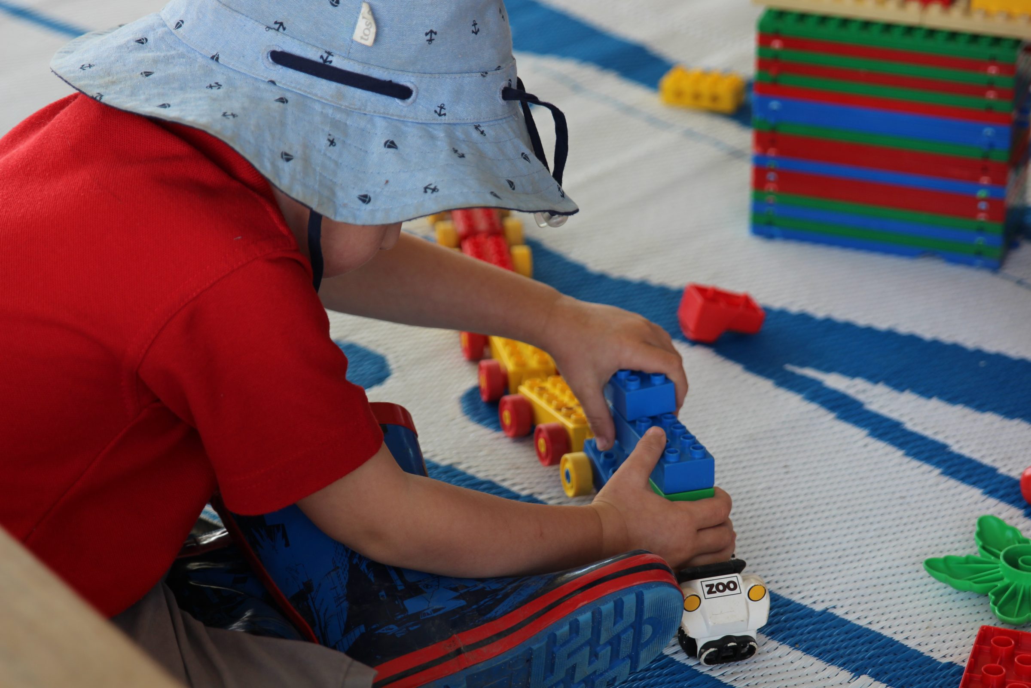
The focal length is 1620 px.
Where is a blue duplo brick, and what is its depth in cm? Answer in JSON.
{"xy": [675, 455], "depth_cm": 89.9}
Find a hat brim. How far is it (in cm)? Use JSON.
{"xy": [315, 134], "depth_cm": 76.3}
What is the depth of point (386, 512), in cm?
79.2
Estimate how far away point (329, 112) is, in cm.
77.0
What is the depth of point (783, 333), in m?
1.16
